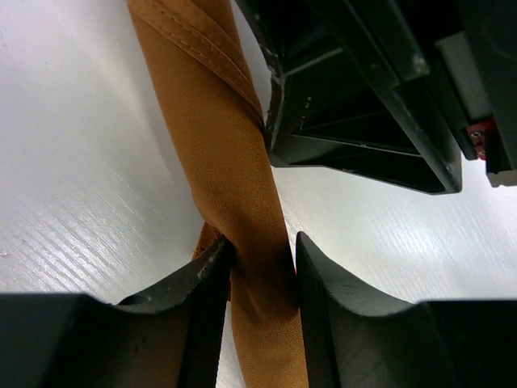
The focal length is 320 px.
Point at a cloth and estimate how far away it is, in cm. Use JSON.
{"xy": [187, 36], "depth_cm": 11.2}
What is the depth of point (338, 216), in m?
0.173
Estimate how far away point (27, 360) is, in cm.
3.1
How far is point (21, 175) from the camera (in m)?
0.120
